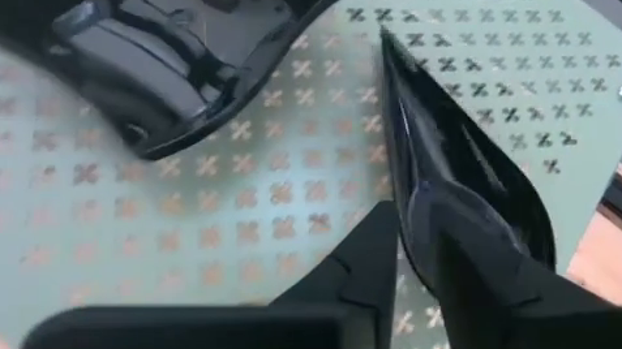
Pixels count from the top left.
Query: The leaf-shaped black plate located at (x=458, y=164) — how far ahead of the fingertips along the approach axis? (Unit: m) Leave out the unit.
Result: 0.020
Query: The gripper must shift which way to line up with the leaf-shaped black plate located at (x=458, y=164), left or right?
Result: right
